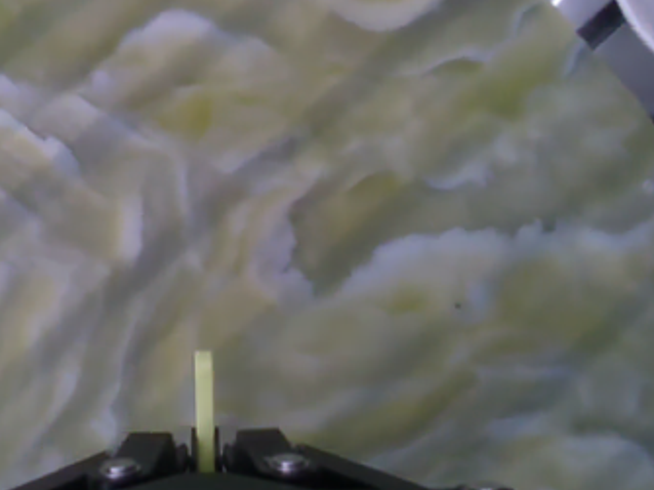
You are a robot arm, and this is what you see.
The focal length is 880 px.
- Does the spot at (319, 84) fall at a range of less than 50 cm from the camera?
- yes
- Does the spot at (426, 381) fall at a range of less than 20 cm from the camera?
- no
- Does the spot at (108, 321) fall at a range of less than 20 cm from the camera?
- no
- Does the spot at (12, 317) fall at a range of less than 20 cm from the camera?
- no
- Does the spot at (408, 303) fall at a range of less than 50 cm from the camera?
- yes
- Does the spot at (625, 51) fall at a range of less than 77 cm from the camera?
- yes
